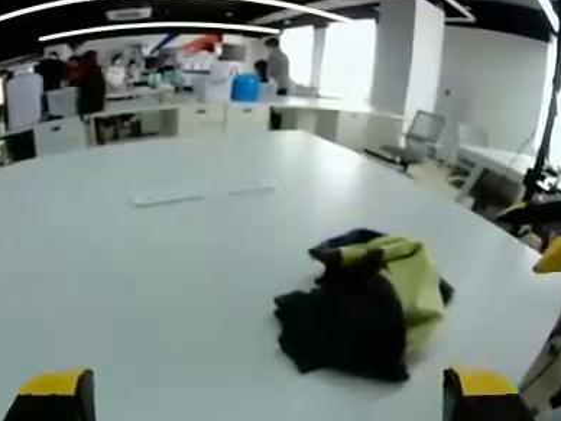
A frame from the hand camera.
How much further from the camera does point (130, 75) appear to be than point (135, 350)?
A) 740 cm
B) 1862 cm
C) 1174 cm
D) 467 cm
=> D
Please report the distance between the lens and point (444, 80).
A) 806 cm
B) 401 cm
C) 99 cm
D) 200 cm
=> B
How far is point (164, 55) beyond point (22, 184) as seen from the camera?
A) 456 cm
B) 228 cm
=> A
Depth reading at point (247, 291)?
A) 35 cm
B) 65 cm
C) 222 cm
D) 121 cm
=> A
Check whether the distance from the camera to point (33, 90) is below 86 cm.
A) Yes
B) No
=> B
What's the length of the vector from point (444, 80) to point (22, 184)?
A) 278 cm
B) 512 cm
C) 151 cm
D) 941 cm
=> B
